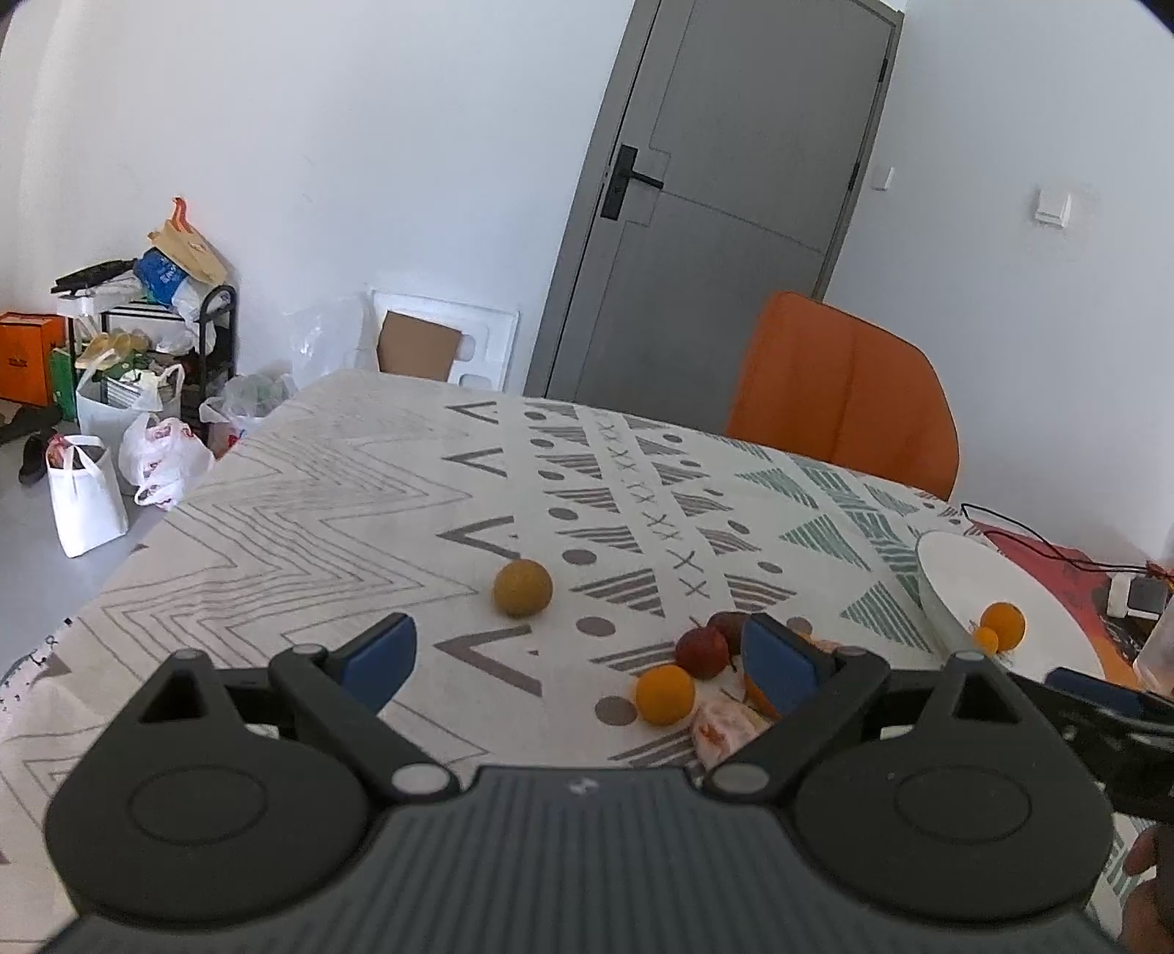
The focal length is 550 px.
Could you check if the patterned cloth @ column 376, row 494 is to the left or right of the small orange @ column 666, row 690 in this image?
left
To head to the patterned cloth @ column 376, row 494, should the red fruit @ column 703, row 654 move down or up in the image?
up
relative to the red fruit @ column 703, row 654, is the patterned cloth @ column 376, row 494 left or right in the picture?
left
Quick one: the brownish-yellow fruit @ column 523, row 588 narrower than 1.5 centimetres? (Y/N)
N
